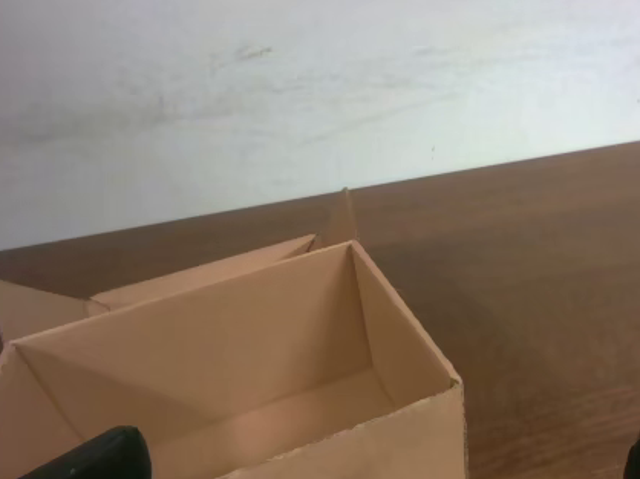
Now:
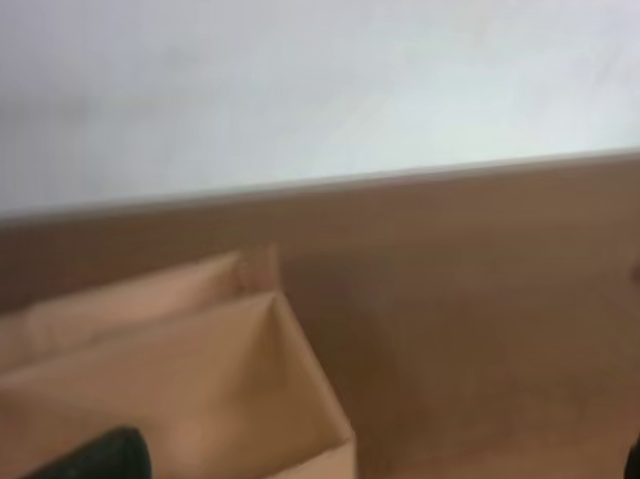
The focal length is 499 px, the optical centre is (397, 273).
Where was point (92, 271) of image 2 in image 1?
[167, 272]
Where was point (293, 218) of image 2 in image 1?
[375, 211]
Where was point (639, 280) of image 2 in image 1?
out of view
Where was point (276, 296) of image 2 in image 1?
[354, 243]
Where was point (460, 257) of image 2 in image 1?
[572, 232]
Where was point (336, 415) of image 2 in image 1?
[434, 356]
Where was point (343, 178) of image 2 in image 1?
[428, 172]
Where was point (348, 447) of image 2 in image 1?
[455, 392]
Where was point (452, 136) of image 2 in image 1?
[547, 115]
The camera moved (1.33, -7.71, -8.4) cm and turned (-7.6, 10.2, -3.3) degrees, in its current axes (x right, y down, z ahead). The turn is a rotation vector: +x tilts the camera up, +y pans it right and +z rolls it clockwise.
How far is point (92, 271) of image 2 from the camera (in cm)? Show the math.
In image 1: (167, 272)
Lens distortion: small
Without the rotation = (167, 272) rotated by (7.6, -10.2, 3.3) degrees = (47, 184)
Shift in y = 184 - 271 = -87 px
Pixels from centre = 184 - 273 = -89 px
Depth = (focal length * move down - pixels from centre * move ahead) / shift = (499 * (-7.71) - (-89) * (-8.4)) / (-87) = (-3847.29 - 747.6) / (-87) = -4594.89 / (-87) = 52.8 cm
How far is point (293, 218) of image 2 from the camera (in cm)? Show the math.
In image 1: (375, 211)
Lens distortion: small
Without the rotation = (375, 211) rotated by (7.6, -10.2, 3.3) degrees = (288, 136)
Shift in y = 136 - 218 = -82 px
Pixels from centre = 136 - 273 = -137 px
Depth = (focal length * move down - pixels from centre * move ahead) / shift = (499 * (-7.71) - (-137) * (-8.4)) / (-82) = (-3847.29 - 1150.8) / (-82) = -4998.09 / (-82) = 61.0 cm
